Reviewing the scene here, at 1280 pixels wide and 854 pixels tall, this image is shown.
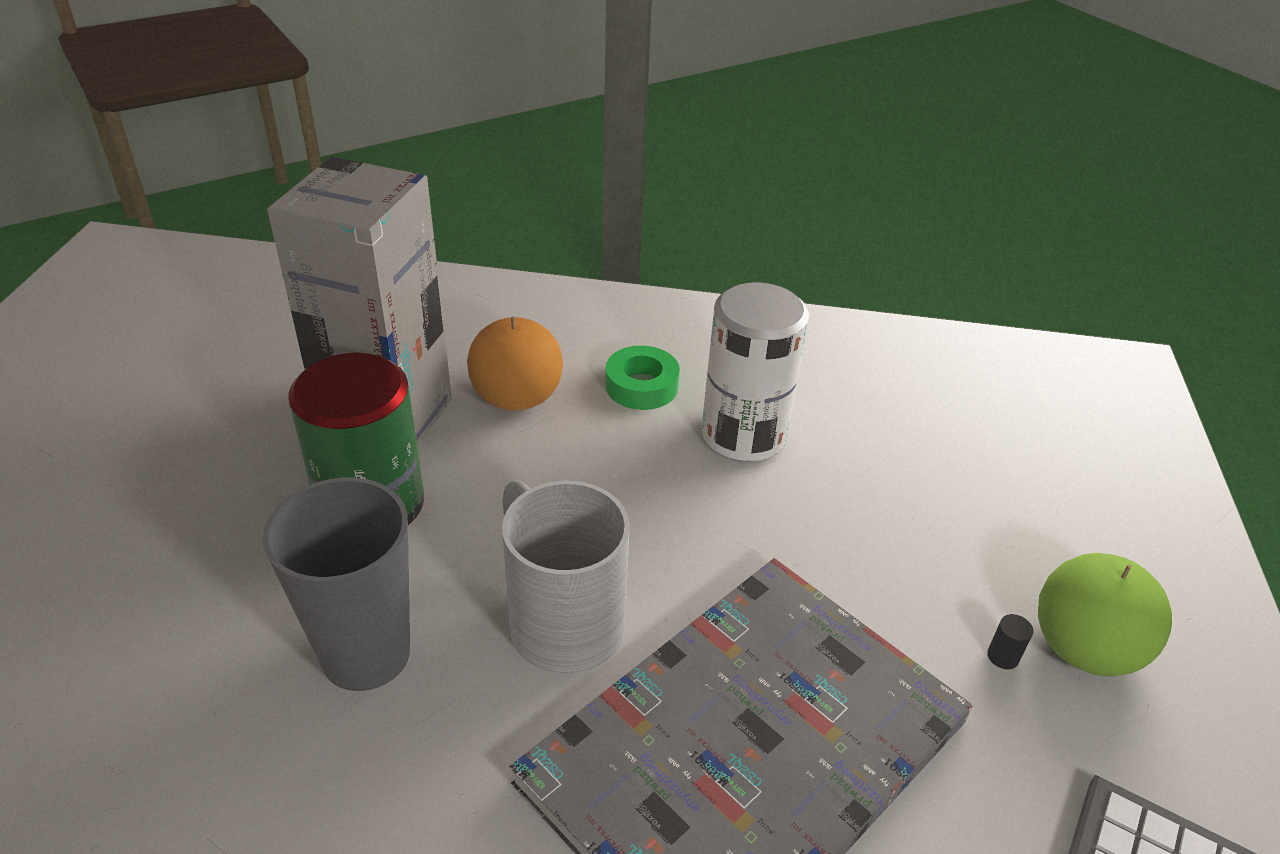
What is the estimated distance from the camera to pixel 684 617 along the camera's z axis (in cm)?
64.9

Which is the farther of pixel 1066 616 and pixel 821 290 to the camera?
pixel 821 290

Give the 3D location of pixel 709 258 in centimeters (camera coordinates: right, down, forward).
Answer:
(17.1, -41.6, 249.1)

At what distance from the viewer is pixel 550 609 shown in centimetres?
57.4

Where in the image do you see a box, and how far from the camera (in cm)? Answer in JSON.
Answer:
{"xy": [366, 274], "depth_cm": 64.1}

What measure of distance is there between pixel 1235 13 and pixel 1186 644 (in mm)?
3636

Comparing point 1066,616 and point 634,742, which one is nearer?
point 634,742

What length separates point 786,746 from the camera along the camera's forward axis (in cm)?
56.2

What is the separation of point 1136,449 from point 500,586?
1.650ft

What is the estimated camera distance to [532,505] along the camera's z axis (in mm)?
605

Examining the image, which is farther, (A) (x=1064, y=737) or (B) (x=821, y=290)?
(B) (x=821, y=290)

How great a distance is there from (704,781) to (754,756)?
0.106 feet

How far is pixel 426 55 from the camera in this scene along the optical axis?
2.803m

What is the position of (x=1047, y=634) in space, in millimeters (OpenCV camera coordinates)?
(249, 127, 618)

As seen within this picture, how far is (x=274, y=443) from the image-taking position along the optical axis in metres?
0.756

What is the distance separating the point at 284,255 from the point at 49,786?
0.336 metres

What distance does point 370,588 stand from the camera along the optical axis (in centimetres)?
53.3

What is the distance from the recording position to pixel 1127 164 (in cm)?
296.4

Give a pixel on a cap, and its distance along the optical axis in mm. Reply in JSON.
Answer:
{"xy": [1010, 641], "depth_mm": 612}
